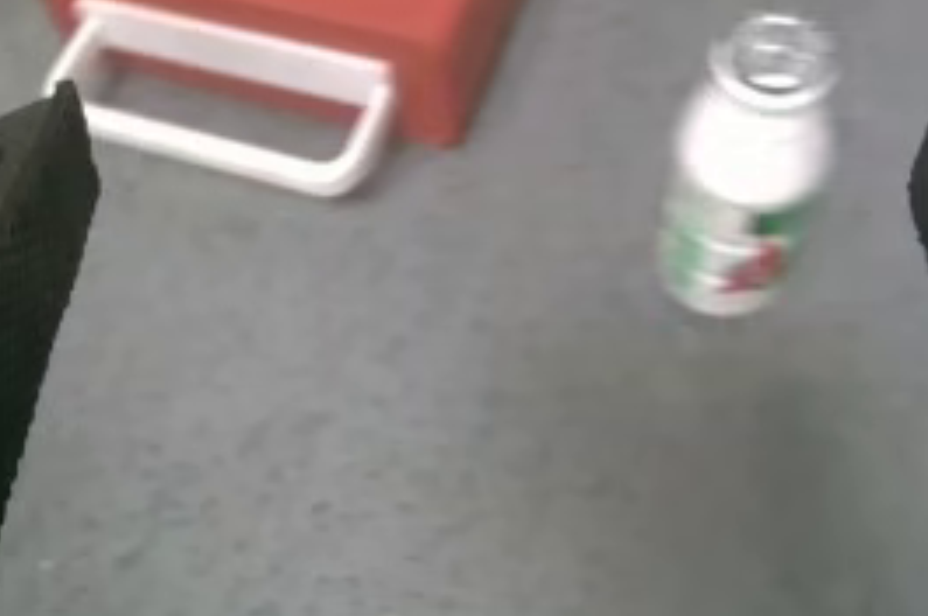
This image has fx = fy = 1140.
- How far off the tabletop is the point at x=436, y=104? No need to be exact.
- 40 mm.
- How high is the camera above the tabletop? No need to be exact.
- 421 mm.
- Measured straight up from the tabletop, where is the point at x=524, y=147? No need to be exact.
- 0 mm.
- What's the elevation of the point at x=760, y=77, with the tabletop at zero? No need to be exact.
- 136 mm.
